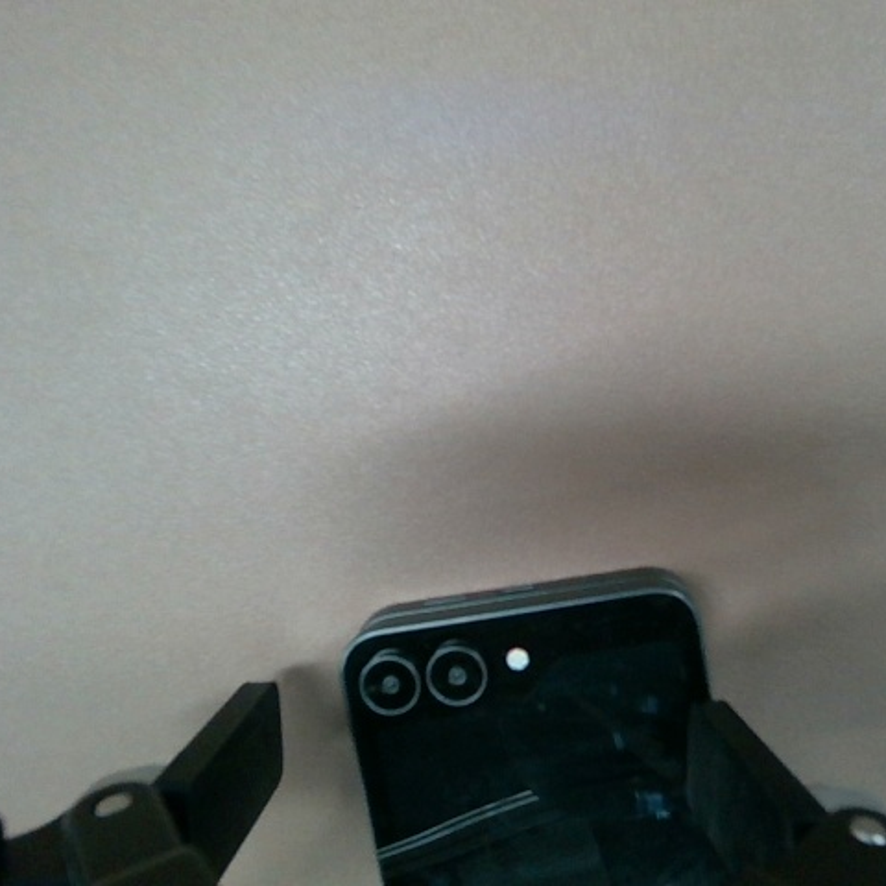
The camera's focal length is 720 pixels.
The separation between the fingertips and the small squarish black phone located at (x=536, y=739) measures 0.7 inches.
